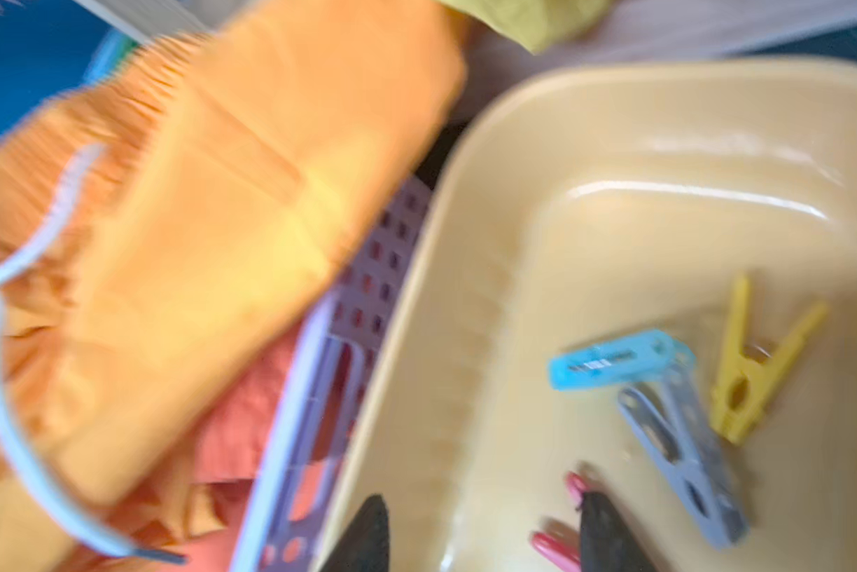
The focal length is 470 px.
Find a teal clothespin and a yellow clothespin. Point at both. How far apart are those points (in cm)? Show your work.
Teal clothespin: pixel (617, 359), depth ≈ 18.6 cm
Yellow clothespin: pixel (757, 367), depth ≈ 16.9 cm
Offset in the image plane ≈ 4.5 cm
Depth offset = 18.6 - 16.9 = 1.7 cm
Straight-line distance = sqrt(offset in the image plane^2 + depth offset^2) = sqrt(4.5^2 + 1.7^2) = 4.8 cm
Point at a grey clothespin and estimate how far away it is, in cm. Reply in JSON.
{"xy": [683, 461], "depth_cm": 16.9}
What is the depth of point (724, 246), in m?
0.192
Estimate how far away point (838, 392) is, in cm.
16.0
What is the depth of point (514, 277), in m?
0.230
